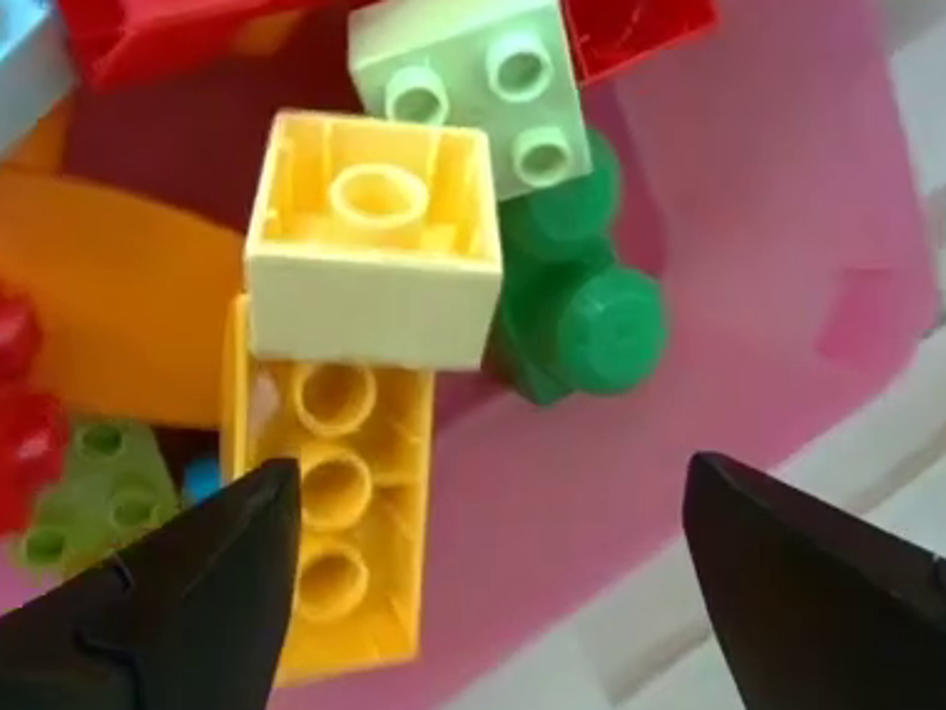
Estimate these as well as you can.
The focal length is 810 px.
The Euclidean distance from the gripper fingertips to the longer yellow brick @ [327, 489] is 1.4 in.
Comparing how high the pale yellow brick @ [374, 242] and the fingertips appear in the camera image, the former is higher.
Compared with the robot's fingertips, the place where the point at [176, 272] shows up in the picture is higher.
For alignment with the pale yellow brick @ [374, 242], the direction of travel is left.
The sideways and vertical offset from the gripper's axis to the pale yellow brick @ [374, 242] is 0.7 in to the left and 1.3 in up.
